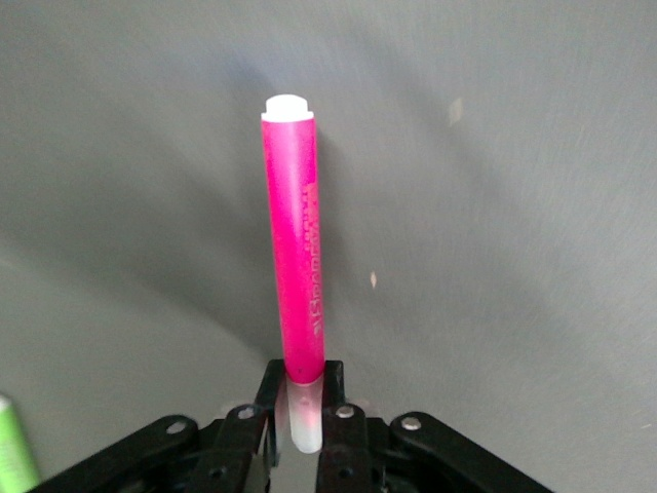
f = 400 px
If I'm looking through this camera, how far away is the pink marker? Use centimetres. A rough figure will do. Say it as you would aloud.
Eleven centimetres
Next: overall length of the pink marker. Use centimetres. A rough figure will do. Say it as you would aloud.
Ten centimetres
